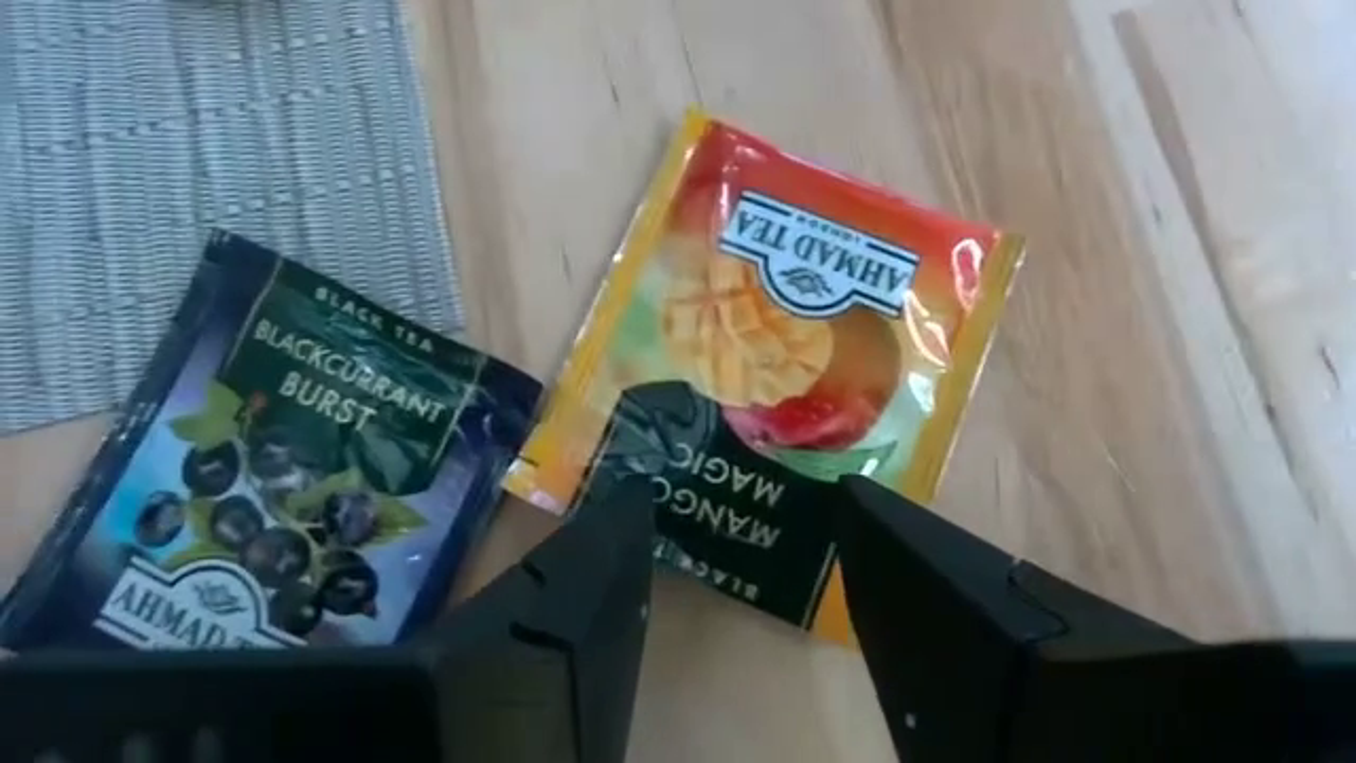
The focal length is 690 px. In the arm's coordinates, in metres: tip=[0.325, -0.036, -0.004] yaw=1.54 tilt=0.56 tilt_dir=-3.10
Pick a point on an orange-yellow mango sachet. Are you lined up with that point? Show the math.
Orange-yellow mango sachet: pixel (784, 382)
Where the gripper would land: (754, 501)
Error right in the image ~ 0.005 m
Error up in the image ~ 0.020 m
Image right, in the arm's axes = (cos(yaw), sin(yaw)) = (cos(1.54), sin(1.54)) = (0.031, 1.000)
Image up, in the arm's axes = (-sin(yaw), cos(yaw)) = (-1.000, 0.031)
Move = error right * image right + error up * image up = 0.005 * (0.031, 1.000) + 0.020 * (-1.000, 0.031) = (-0.020, 0.006) m
Goal = tip + move = (0.325, -0.036) + (-0.020, 0.006) = (0.305, -0.030) m
Distance to move = sqrt((-0.020)**2 + 0.006**2) = 0.021 m
Lined up (within 0.02 m)? 0.021 >= 0.02, so no
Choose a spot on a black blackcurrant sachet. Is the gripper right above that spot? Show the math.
Black blackcurrant sachet: pixel (278, 477)
Where the gripper would land: (754, 501)
Error right in the image ~ -0.079 m
Error up in the image ~ 0.004 m
Image right, in the arm's axes = (cos(yaw), sin(yaw)) = (cos(1.54), sin(1.54)) = (0.031, 1.000)
Image up, in the arm's axes = (-sin(yaw), cos(yaw)) = (-1.000, 0.031)
Move = error right * image right + error up * image up = -0.079 * (0.031, 1.000) + 0.004 * (-1.000, 0.031) = (-0.006, -0.079) m
Goal = tip + move = (0.325, -0.036) + (-0.006, -0.079) = (0.319, -0.115) m
Distance to move = sqrt((-0.006)**2 + (-0.079)**2) = 0.079 m
Lined up (within 0.02 m)? 0.079 >= 0.02, so no
